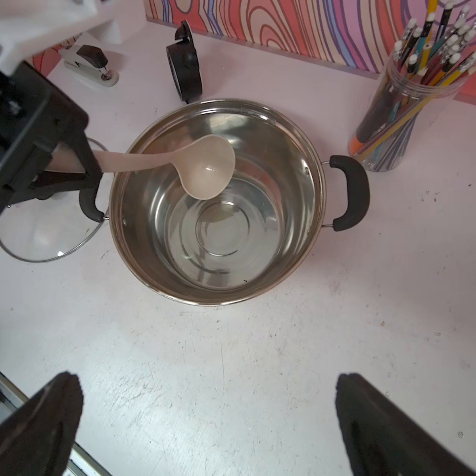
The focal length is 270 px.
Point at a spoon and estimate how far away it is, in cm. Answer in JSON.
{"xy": [203, 161], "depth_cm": 40.1}
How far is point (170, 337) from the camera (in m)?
0.39
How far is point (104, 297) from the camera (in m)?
0.43
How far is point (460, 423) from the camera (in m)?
0.31
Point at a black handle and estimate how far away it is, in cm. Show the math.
Position in the image: (351, 167)
Edges: (348, 156), (352, 227)
Size in the image = √((352 - 348)² + (227 - 156)²) = 71 px
Physical size ≈ 7.6 cm
Distance from the camera = focal length × physical size / size in the image = 270 × 7.6 / 71 = 28.9 cm
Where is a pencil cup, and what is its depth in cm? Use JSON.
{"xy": [407, 106], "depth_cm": 32.1}
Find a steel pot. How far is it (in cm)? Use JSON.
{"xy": [211, 252], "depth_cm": 42.9}
